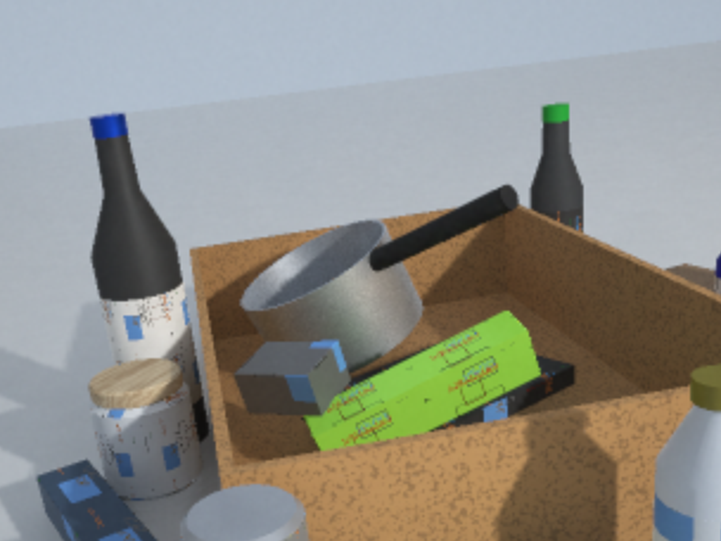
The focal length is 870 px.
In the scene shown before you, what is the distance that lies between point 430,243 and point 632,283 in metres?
0.188

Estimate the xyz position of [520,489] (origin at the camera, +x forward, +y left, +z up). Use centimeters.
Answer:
(52.8, -9.8, -13.3)

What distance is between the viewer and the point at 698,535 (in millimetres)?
444

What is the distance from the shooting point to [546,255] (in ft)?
3.294

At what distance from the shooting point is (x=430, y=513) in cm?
51.9

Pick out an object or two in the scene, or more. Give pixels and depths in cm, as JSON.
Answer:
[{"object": "box", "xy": [292, 378], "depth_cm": 69.9}]

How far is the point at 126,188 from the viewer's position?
0.748 metres

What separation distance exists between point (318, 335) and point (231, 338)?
0.258 metres

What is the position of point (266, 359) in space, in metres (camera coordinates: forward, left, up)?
(0.736, 0.080, -0.075)

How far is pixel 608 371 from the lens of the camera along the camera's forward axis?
0.871 m

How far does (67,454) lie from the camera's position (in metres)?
0.806

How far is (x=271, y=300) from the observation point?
3.201 ft

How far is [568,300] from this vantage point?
3.154 feet
